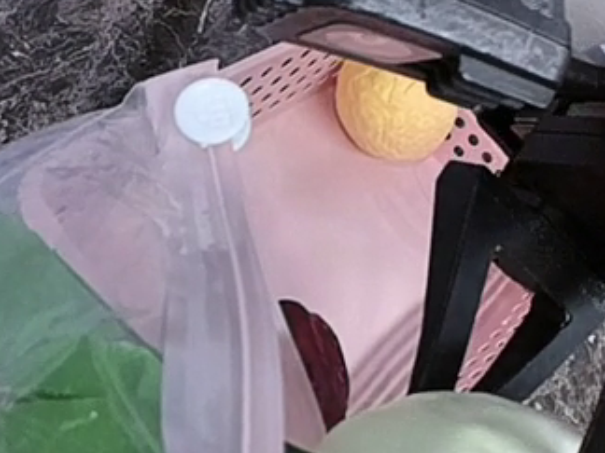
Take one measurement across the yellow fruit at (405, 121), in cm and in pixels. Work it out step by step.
Real size ≈ 7.0 cm
Edge pixels: (336, 100), (447, 135)
Apparent size = √((447 - 336)² + (135 - 100)²) = 116 px
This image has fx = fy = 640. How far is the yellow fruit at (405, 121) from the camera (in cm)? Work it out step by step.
Depth = focal length · real size / apparent size = 640 · 7.0 / 116 = 38.6 cm
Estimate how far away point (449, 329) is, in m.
0.151
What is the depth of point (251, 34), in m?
0.414
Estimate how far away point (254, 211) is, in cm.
36.3
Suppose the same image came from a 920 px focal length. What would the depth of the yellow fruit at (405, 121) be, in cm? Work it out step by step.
Depth = focal length · real size / apparent size = 920 · 7.0 / 116 = 55.5 cm
